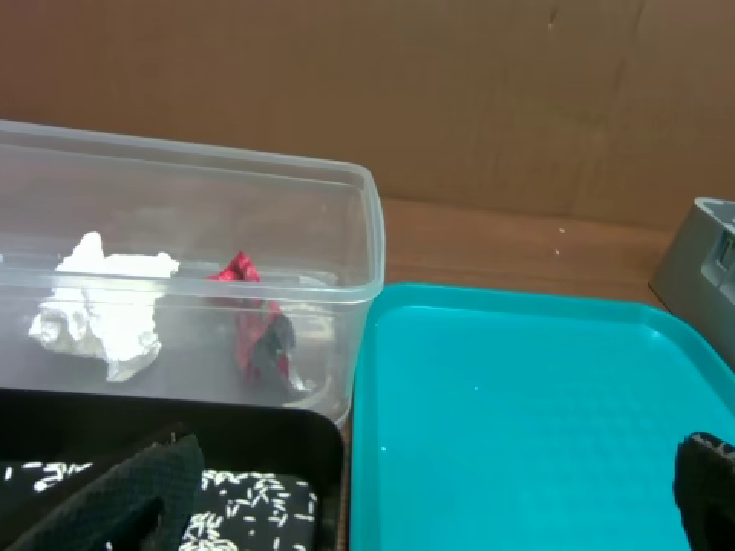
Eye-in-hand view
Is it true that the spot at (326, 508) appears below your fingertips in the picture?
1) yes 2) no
1

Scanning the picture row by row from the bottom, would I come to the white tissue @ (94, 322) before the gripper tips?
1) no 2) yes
1

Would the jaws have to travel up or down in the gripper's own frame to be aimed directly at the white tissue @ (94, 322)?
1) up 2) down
2

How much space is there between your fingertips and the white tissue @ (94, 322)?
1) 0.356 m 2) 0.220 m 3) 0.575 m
2

